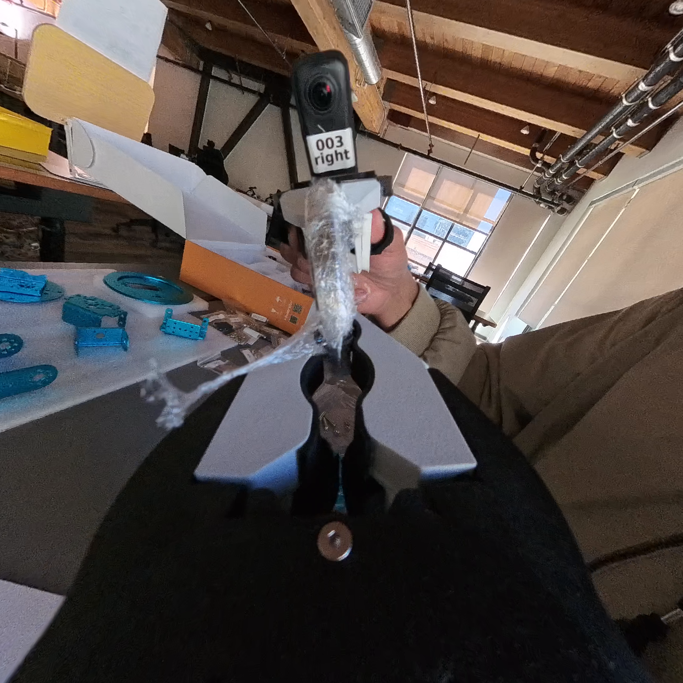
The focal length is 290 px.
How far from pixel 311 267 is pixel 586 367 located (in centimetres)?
40.6

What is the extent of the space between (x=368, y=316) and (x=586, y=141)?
15.381 ft

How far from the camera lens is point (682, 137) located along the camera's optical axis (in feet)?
9.66

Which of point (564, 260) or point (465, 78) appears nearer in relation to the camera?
point (465, 78)

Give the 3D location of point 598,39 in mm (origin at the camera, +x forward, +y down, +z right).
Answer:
(2558, -2695, 2291)

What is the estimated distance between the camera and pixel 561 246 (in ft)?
15.23

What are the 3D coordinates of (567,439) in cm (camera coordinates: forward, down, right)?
(33.6, 11.5, 26.5)

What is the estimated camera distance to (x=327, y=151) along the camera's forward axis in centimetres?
25.3

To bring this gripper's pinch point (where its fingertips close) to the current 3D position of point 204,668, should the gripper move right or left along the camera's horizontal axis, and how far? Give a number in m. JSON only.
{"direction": "left", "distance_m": 0.018}

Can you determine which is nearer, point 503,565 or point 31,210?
point 503,565

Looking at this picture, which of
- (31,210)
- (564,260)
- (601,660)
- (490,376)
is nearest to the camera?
(601,660)

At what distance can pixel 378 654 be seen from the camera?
0.126 feet

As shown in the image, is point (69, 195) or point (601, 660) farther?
point (69, 195)

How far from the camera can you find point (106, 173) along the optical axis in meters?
0.57

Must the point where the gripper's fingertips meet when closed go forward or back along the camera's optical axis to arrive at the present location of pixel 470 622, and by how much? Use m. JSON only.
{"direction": "back", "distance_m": 0.112}

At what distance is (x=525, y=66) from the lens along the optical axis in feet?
11.39

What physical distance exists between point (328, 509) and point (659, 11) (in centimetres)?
441.1

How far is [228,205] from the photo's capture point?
2.835 ft

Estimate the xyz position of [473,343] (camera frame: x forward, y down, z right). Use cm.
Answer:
(41.3, 0.2, 19.0)

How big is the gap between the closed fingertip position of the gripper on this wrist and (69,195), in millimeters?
1303

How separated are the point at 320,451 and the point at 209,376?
6.62 inches

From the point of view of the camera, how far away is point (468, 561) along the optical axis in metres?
0.05

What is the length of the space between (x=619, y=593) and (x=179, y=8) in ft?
26.31

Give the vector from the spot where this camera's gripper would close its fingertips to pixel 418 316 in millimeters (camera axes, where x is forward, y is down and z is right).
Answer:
(189, -15, 92)

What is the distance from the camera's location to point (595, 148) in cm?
333.7

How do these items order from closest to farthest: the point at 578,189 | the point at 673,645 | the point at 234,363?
the point at 673,645, the point at 234,363, the point at 578,189

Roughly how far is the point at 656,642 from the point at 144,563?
32.7 cm
